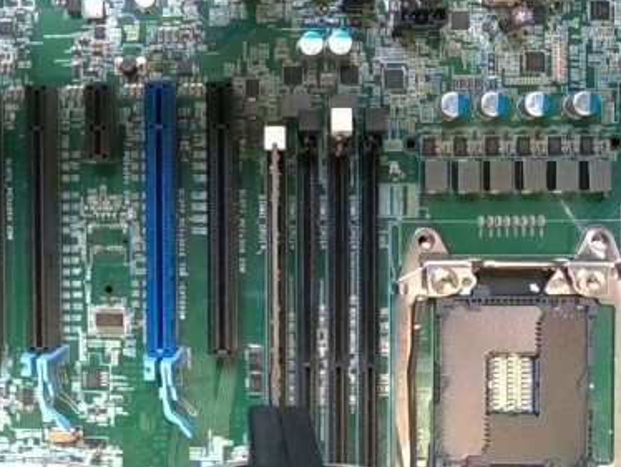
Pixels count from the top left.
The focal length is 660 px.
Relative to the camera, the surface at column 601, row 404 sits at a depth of 9.2 inches.
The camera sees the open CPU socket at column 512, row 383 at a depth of 9.1 inches.
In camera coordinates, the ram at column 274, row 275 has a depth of 8.6 inches.
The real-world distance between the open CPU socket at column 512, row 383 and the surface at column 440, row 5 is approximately 5.0 inches.
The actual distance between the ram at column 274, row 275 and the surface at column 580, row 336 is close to 4.0 inches.
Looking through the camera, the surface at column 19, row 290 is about 8.6 inches away.
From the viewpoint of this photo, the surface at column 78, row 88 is 8.5 inches away.
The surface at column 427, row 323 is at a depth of 8.9 inches.
